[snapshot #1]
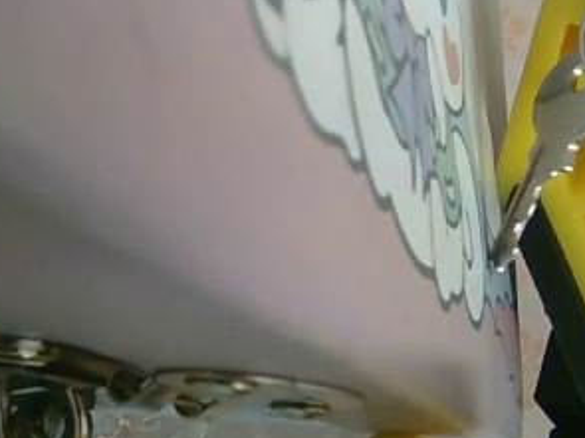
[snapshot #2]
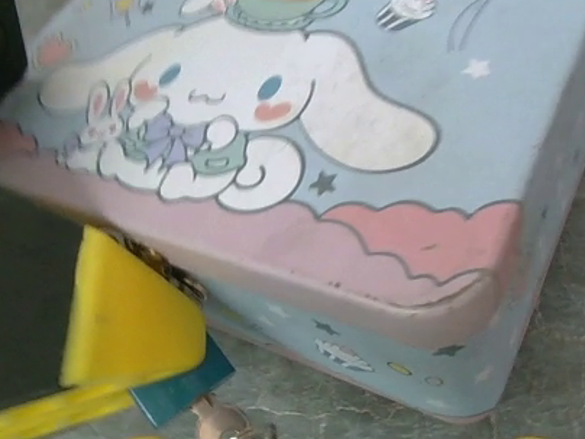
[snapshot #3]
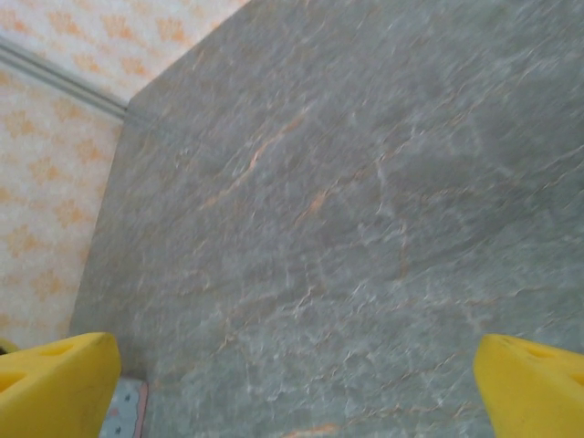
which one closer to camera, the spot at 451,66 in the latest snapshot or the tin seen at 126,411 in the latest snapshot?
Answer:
spot at 451,66 in the latest snapshot
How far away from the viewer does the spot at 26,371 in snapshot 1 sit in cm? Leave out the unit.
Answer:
6
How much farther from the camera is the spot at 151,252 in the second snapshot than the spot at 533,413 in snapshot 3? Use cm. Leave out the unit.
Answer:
6
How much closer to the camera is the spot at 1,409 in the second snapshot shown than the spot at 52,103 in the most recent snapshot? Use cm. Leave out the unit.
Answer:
61
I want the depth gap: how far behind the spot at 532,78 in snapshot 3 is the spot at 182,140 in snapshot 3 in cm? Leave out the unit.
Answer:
31
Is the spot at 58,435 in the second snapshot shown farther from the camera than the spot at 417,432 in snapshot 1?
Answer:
yes
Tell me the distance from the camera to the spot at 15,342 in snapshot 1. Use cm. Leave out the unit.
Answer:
6
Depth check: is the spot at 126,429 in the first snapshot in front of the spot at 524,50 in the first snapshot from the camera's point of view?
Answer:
yes
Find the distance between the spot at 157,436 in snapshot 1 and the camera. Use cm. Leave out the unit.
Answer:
17
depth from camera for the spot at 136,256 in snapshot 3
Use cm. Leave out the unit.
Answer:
51
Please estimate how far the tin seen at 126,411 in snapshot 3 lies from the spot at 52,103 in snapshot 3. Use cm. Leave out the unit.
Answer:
64
